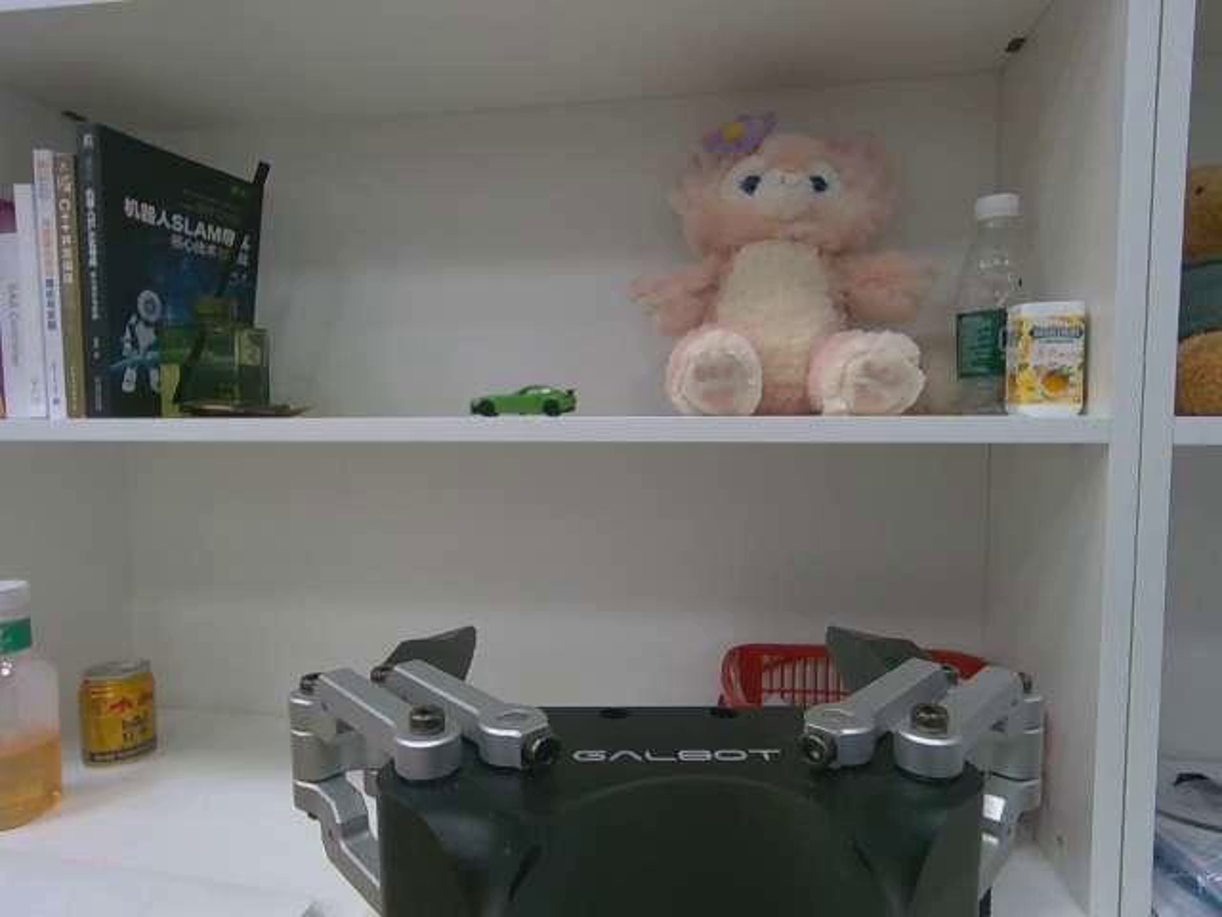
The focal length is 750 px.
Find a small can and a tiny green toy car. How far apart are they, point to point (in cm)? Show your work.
Small can: pixel (117, 688), depth ≈ 74.1 cm
Tiny green toy car: pixel (537, 400), depth ≈ 57.3 cm
Offset across the image ≈ 51.2 cm
Depth offset = 74.1 - 57.3 = 16.8 cm
Straight-line distance = √(offset across the image² + depth offset²) = √(51.2² + 16.8²) = 53.9 cm
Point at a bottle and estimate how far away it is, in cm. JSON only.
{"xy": [31, 772], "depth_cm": 64.3}
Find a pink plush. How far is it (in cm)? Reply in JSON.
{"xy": [783, 211], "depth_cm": 62.0}
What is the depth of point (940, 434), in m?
0.508
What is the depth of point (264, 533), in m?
0.857
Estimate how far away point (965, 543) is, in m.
0.739
